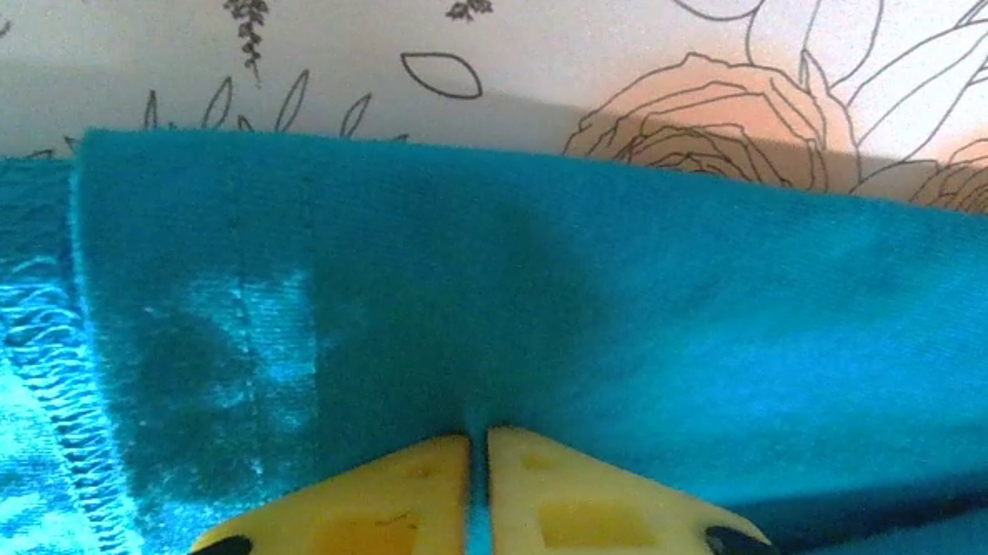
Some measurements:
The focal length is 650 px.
<question>If the fingertips moved straight toward the blue cloth near (185, 324) and could travel 8 centimeters, would they fall short of it?</question>
<answer>no</answer>
<question>Is the stitched hem near (27, 265) within 4 centimeters of the gripper fingertips along a straight line?</question>
<answer>no</answer>
